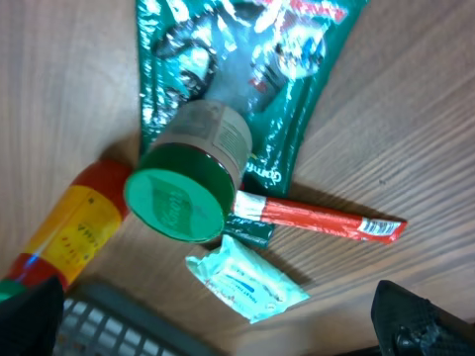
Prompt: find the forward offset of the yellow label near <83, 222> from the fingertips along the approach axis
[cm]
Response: 15.5

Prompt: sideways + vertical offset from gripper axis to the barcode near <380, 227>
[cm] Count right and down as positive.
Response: [13.6, 7.8]

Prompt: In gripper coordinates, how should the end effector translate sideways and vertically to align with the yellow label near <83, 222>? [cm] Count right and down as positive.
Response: [-11.3, 7.4]

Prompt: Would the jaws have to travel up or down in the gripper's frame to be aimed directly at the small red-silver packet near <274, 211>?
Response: down

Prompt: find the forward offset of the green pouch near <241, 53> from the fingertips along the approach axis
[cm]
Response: 14.3

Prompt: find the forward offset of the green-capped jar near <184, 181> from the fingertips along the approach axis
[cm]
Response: 9.0

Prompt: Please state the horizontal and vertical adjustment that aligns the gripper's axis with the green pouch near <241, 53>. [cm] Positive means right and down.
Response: [1.4, -5.8]

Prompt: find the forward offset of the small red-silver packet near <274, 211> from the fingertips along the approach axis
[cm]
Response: 16.5

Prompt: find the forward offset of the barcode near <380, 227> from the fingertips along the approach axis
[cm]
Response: 15.5

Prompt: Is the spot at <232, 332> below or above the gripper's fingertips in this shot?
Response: below

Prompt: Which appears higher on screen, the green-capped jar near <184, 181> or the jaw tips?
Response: the green-capped jar near <184, 181>

